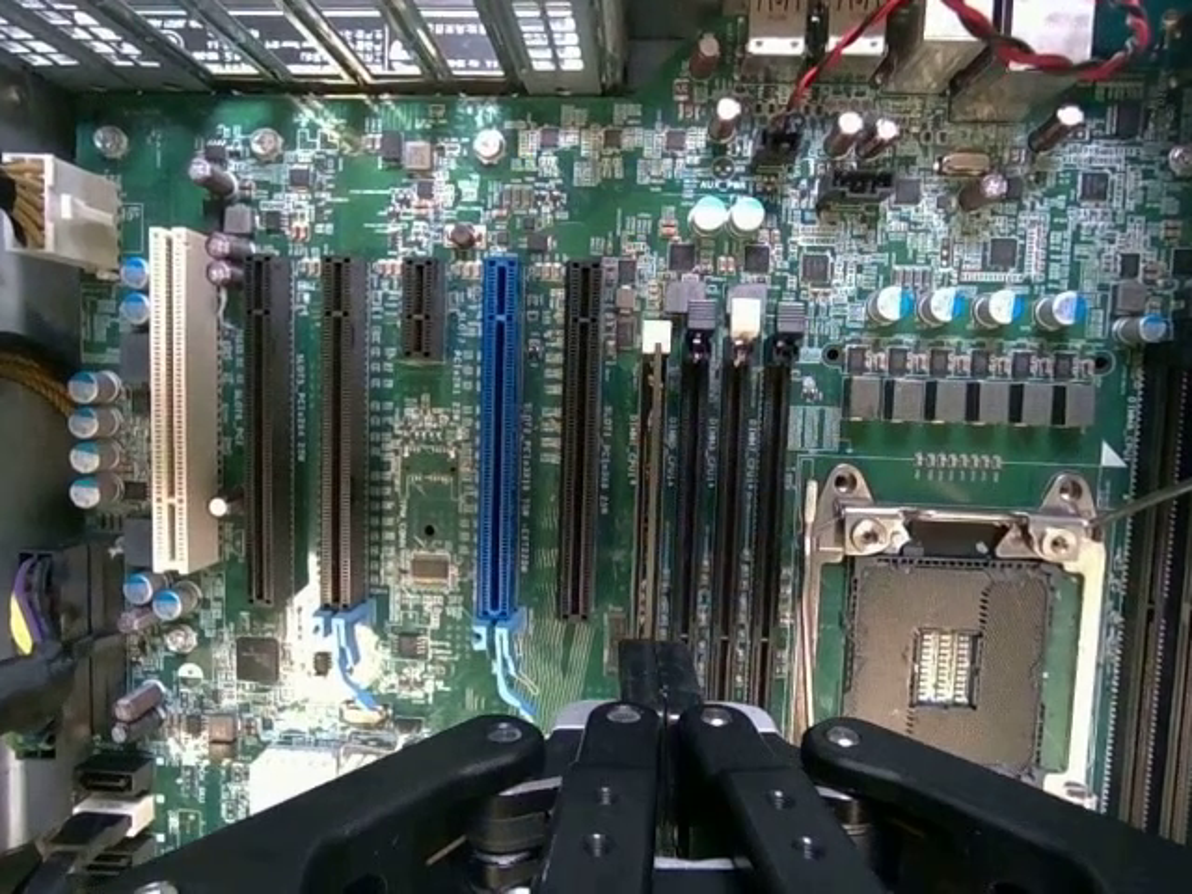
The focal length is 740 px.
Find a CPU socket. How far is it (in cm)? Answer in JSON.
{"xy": [950, 636], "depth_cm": 18.7}
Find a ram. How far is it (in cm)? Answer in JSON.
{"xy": [652, 488], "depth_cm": 18.4}
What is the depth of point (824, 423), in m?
0.185
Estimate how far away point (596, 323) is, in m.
0.180
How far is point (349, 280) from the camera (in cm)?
18.1
